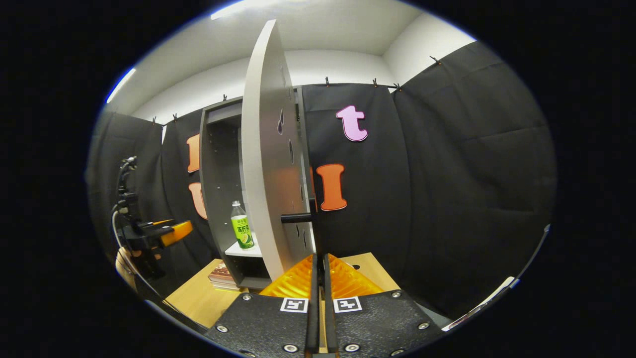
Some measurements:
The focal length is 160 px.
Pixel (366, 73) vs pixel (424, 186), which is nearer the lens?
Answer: Pixel (424, 186)
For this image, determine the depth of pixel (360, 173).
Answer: About 43.4 centimetres
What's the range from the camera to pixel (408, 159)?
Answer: About 44.3 centimetres
